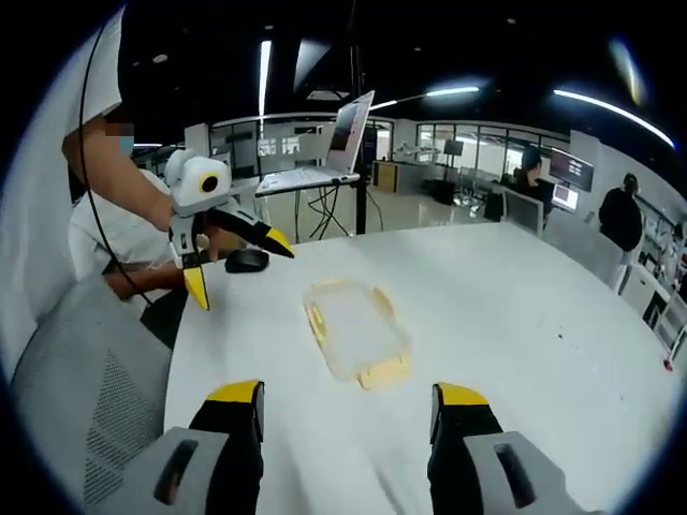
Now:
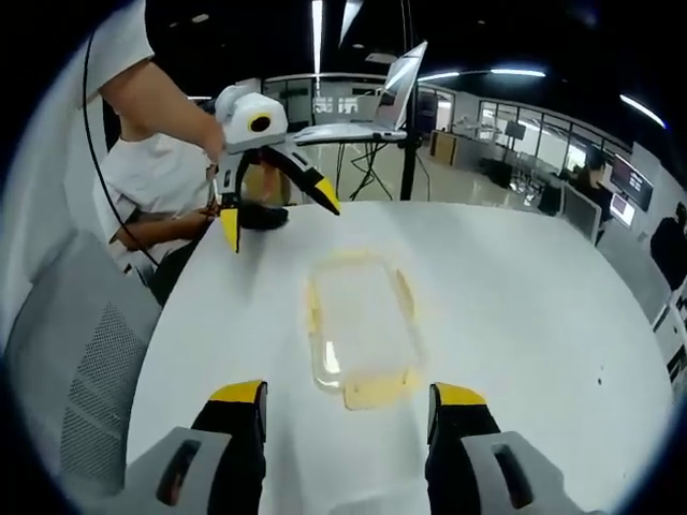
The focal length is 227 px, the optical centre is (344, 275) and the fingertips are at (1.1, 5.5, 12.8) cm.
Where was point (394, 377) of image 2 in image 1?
[393, 360]
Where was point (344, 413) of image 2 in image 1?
[361, 392]
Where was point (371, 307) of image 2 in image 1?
[360, 317]
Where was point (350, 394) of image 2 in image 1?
[364, 377]
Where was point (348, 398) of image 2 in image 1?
[363, 381]
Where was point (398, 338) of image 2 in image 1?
[387, 335]
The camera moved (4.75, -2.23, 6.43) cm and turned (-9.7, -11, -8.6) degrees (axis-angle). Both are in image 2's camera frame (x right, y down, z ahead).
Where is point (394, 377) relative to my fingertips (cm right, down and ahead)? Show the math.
Match in image 1: (393, 360)
Lens distortion: small
With the camera's turn undone = (393, 360) rotated by (9.7, 11, 8.6) degrees = (426, 331)
Disparity in y = 331 - 377 = -46 px
Pixels from centre = 331 - 275 = 56 px
Depth = (focal length * move down - pixels from centre * move ahead) / disparity = (227 * (-2.23) - 56 * 6.43) / (-46) = (-506.21 - 360.08) / (-46) = -866.29 / (-46) = 18.8 cm
Right of the camera: about 4.5 cm
Down from the camera: about 9.3 cm
From the fingertips = (right, down, depth) - fingertips = (4.5, 9.3, 18.8) - (1.1, 5.5, 12.8) = (3.4, 3.8, 6.0) cm
Between the fingers? no
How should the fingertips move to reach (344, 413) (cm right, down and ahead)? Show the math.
Match in image 1: (361, 392)
Lens distortion: too large to triangulate
Depth: about 16.4 cm
Right of the camera: about -0.1 cm
Down from the camera: about 11.5 cm
From the fingertips = (right, down, depth) - fingertips = (-0.1, 11.5, 16.4) - (1.1, 5.5, 12.8) = (-1.2, 6.0, 3.6) cm
Between the fingers? no
